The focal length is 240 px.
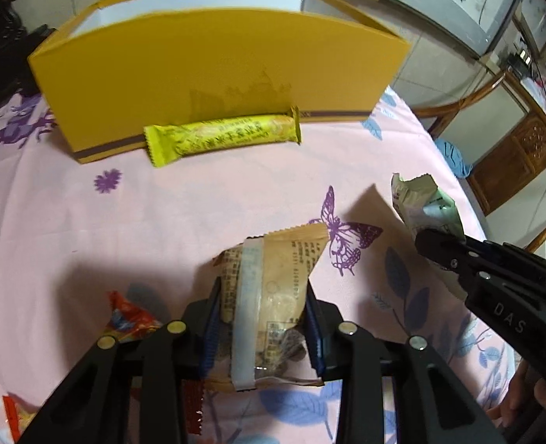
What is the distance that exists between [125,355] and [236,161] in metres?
0.169

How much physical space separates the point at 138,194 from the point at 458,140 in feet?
3.902

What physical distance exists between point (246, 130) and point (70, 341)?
21.5 cm

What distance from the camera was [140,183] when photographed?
171 millimetres

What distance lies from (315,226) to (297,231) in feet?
0.034

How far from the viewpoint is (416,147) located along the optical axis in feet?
0.871

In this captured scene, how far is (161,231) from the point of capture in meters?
0.158

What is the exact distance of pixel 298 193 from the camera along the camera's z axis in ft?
0.641

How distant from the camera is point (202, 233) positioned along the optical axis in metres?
0.164

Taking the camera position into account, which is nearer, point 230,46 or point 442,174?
point 230,46

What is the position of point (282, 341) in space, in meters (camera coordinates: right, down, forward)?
(0.005, 0.049, 0.090)

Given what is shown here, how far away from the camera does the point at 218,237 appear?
0.542 ft

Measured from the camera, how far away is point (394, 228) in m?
0.201

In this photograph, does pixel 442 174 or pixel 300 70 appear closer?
pixel 300 70

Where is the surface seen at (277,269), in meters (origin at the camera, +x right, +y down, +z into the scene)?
(0.002, 0.020, 0.103)

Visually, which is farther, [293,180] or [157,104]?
[293,180]

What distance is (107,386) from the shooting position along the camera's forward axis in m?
0.042
